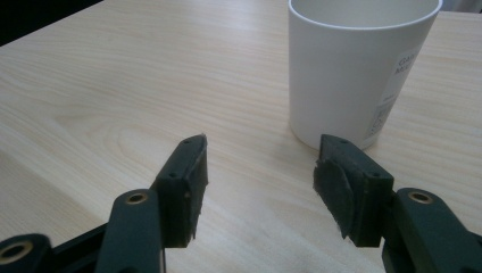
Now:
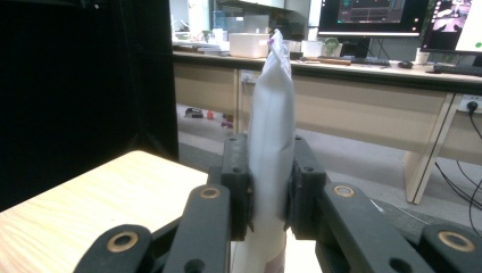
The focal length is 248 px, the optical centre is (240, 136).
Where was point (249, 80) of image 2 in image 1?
out of view
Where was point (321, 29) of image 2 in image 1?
out of view
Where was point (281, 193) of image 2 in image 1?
moved
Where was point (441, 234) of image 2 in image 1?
on the gripper
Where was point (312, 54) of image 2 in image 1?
out of view
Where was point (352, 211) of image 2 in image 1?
on the gripper
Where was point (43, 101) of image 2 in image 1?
out of view
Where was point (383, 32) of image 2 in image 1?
out of view
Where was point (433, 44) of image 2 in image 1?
out of view
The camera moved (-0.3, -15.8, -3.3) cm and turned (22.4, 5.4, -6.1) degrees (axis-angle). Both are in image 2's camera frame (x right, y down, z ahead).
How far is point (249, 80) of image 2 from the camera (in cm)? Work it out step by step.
Match in image 1: out of view, so can't triangulate
Estimated depth ≈ 158.3 cm
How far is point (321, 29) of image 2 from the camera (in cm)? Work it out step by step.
Match in image 1: out of view, so can't triangulate
Estimated depth ≈ 159.7 cm
